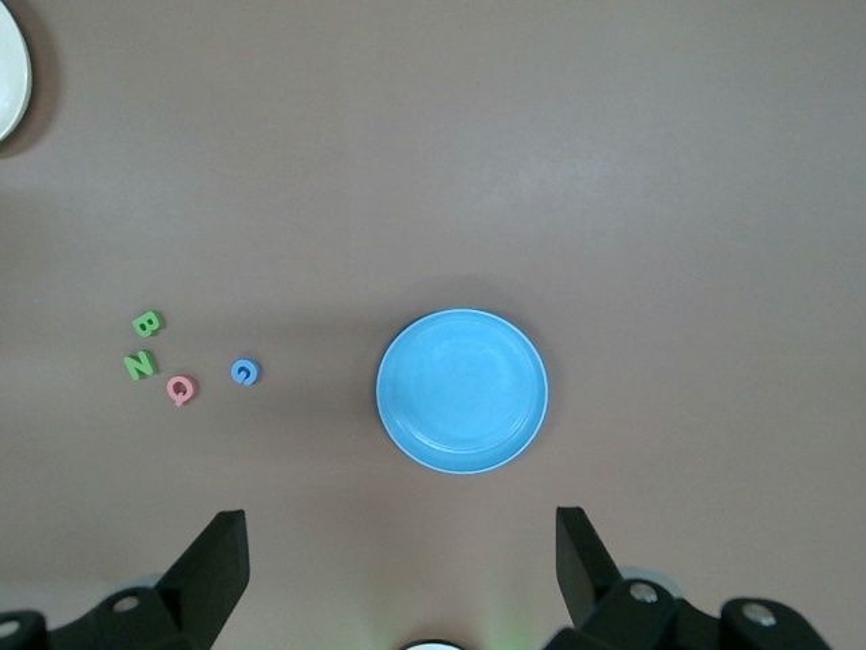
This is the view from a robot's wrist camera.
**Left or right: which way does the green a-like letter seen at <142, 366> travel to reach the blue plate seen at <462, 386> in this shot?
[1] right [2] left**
[1]

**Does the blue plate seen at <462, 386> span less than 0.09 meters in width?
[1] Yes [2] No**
[2]

